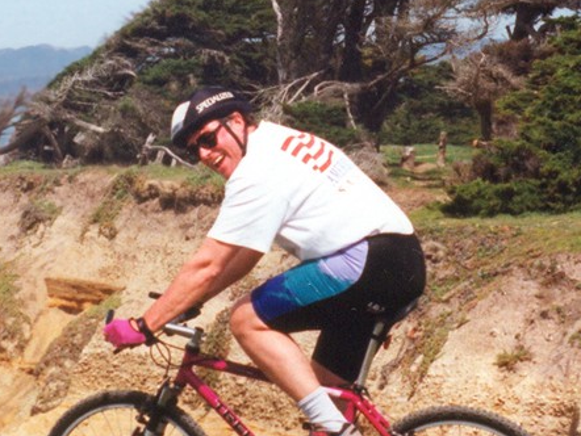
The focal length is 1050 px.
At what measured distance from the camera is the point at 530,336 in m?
8.97

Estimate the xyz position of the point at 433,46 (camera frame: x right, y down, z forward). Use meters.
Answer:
(2.51, -3.05, 18.98)

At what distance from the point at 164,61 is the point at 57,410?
16444 millimetres

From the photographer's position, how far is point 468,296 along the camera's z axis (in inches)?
386

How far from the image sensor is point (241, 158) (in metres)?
4.64

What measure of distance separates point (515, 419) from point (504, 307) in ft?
4.16

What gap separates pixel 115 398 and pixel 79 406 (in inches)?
7.0

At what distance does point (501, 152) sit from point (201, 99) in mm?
8587

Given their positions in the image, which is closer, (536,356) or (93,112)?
(536,356)

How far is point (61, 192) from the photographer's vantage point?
16643 mm

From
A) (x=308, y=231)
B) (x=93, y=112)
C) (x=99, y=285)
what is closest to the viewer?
(x=308, y=231)

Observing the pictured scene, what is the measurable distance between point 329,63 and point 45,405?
12.4 metres

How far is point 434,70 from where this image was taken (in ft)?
67.8

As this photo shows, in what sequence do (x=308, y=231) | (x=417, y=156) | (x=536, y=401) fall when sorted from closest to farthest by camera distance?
(x=308, y=231), (x=536, y=401), (x=417, y=156)

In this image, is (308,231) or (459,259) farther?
(459,259)

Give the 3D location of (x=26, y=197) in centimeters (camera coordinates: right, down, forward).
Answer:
(-440, -34, 1723)

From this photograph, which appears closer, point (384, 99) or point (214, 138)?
point (214, 138)

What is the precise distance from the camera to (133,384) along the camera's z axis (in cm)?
1051

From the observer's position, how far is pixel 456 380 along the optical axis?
8.81m

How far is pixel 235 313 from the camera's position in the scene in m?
4.60

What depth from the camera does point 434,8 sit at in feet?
59.7

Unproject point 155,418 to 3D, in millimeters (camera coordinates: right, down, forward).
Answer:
(-647, 962, 5010)

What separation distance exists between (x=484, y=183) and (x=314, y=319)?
26.0ft
